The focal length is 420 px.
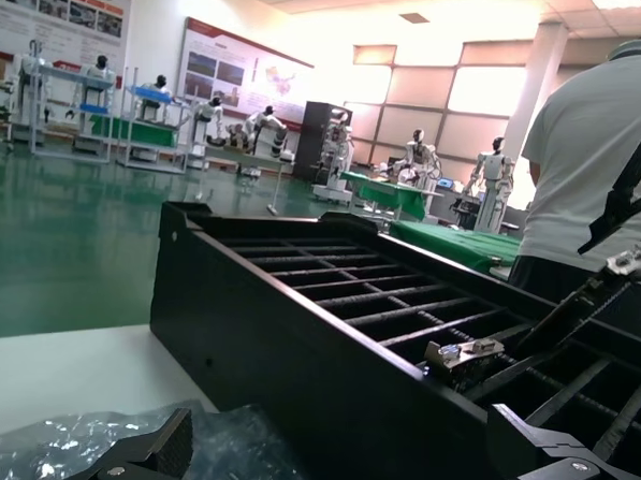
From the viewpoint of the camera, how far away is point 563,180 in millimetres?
1173

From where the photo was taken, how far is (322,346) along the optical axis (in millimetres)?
283

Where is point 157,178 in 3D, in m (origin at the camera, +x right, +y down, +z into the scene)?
(-2.212, -0.830, 5.732)

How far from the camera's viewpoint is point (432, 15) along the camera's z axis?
6671mm

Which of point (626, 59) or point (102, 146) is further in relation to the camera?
point (102, 146)

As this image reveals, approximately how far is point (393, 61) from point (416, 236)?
697.0 centimetres

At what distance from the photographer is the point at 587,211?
43.86 inches

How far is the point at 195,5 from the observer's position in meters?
6.981

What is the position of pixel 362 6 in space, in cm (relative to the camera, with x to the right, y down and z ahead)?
(69.6, -386.3, 694.4)

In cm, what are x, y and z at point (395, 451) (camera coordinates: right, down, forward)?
(4.2, 11.8, 23.2)

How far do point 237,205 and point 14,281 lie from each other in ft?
10.107

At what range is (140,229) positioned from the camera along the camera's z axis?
3.541 metres

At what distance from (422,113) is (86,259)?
6.421m

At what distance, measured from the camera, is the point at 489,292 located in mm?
509

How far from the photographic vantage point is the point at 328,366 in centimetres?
27.9

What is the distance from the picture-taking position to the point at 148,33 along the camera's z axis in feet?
21.907

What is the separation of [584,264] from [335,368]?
1.083 meters

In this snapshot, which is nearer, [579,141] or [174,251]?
[174,251]

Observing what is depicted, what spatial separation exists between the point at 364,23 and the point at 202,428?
27.497ft

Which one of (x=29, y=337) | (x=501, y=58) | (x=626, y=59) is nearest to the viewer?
(x=29, y=337)

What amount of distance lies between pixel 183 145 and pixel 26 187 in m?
3.019

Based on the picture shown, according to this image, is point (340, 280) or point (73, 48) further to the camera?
point (73, 48)

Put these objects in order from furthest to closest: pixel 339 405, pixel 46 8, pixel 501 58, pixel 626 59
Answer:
1. pixel 501 58
2. pixel 46 8
3. pixel 626 59
4. pixel 339 405
